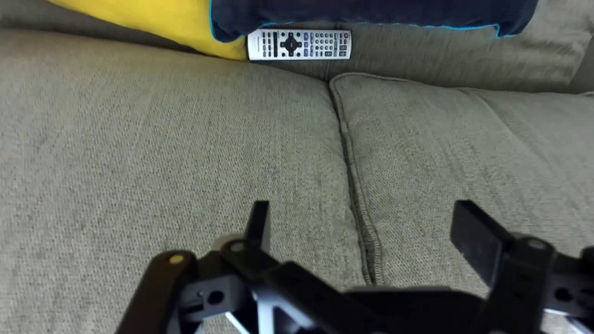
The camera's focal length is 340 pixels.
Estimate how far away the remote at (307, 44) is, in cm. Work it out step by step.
True size: about 19.2 cm
Edges: (247, 44), (351, 44)
Size in pixels = 351 - 247 = 104 px
Distance = focal length * true size / size in pixels = 340 * 19.2 / 104 = 62.8 cm
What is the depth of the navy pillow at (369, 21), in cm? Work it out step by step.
True size: about 40.9 cm
Edges: (210, 21), (529, 21)
Size in pixels = 529 - 210 = 319 px
Distance = focal length * true size / size in pixels = 340 * 40.9 / 319 = 43.6 cm
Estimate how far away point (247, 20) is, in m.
0.43
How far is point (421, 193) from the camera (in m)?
0.44
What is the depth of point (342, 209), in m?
0.43
